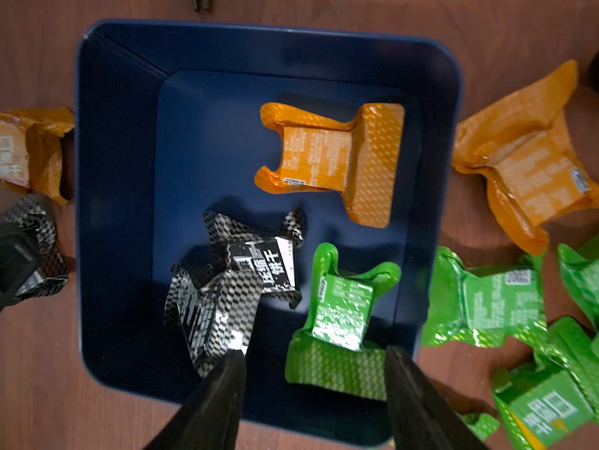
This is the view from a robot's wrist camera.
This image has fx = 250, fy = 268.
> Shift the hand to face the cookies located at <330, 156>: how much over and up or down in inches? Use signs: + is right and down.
(0.2, -2.1)
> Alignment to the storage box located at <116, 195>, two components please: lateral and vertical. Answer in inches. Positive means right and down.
(-5.1, -1.2)
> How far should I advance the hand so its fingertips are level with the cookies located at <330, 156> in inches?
3.6
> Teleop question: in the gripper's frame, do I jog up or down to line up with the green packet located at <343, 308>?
down
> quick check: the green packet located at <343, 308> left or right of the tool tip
right
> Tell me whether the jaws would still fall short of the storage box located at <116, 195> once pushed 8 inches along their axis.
no
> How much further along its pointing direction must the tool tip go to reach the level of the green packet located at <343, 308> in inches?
2.3
